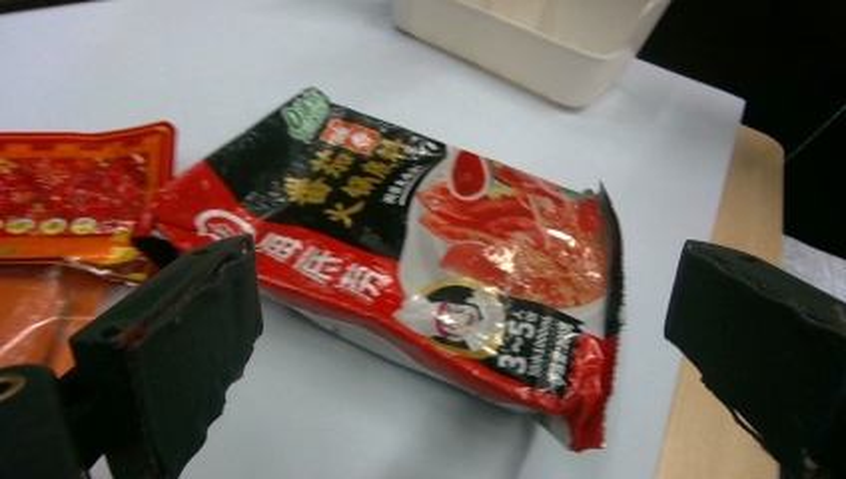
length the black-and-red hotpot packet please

roughly 7.7 in

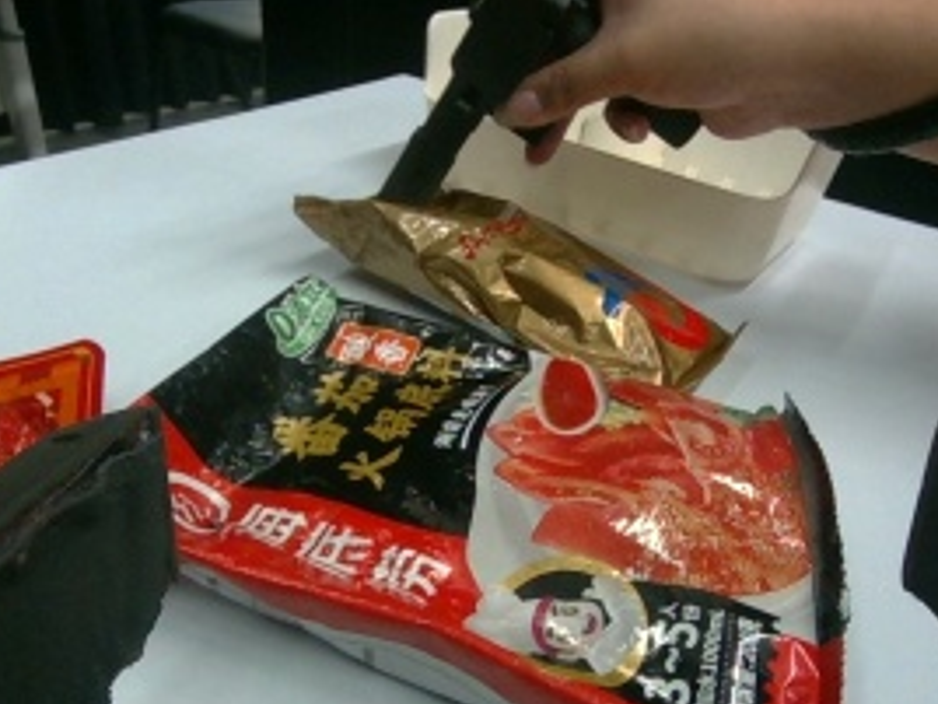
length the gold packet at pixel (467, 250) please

roughly 6.7 in

